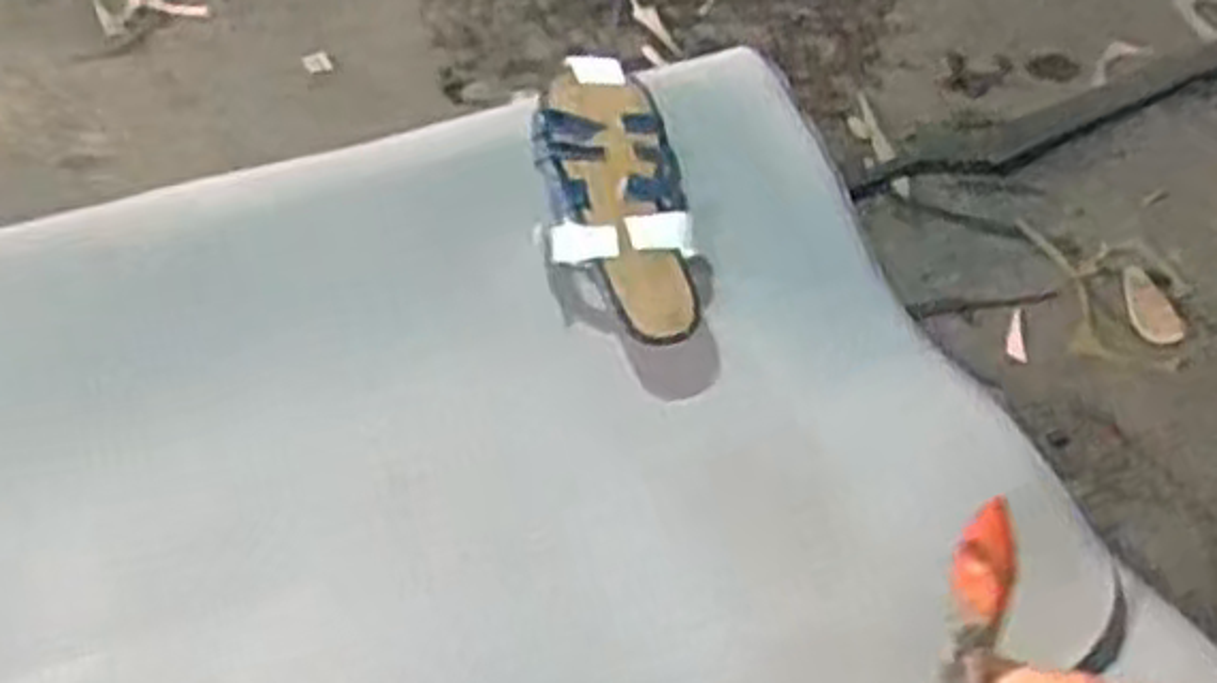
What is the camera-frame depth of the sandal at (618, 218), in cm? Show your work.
Edges: (587, 55), (645, 344)
Actual size across the view ≈ 20.6 cm
Size in pixels = √((645 - 587)² + (344 - 55)²) = 295 px
Focal length ≈ 1290 px
Distance from the camera = focal length × actual size / size in pixels = 1290 × 20.6 / 295 = 90.1 cm
